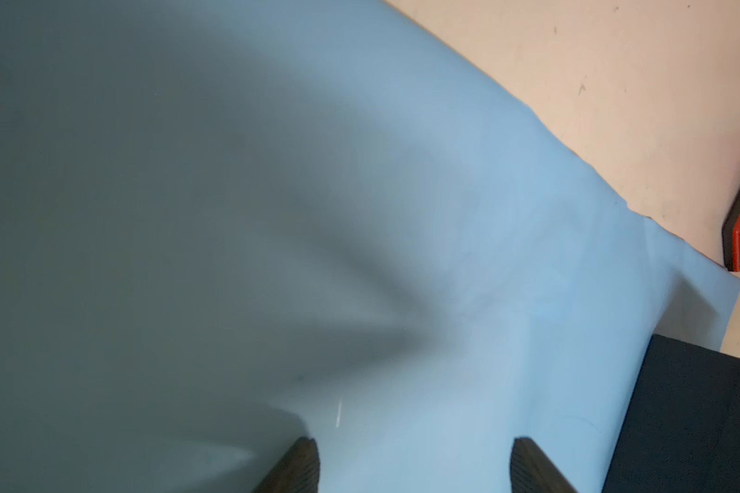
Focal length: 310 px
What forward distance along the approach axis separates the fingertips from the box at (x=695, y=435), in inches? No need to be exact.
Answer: I'd say 3 in.
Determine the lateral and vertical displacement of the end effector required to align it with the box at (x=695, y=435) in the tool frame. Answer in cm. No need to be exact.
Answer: Move the gripper 18 cm right and 8 cm down.
